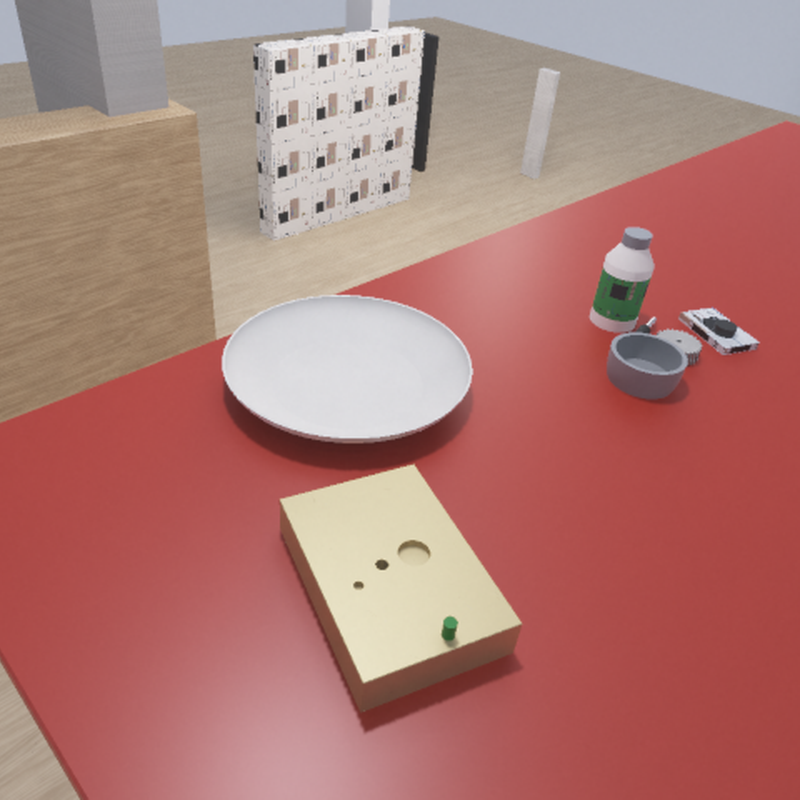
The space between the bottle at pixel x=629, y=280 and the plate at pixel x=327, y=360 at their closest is 20 centimetres.
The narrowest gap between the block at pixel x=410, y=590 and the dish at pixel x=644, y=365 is 27 centimetres.
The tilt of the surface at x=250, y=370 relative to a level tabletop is 25 degrees.
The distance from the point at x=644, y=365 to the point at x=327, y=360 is 34 centimetres.
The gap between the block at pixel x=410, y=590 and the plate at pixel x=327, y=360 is 4 centimetres.
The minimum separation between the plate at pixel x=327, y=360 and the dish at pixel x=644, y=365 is 15 centimetres.
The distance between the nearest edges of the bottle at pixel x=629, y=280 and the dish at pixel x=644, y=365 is 5 centimetres.
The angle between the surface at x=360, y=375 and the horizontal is 0 degrees.
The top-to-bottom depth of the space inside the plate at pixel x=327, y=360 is 3 centimetres.
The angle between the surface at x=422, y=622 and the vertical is 90 degrees.
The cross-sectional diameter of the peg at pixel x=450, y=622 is 1 centimetre.
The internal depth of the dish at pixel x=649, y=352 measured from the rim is 3 centimetres.
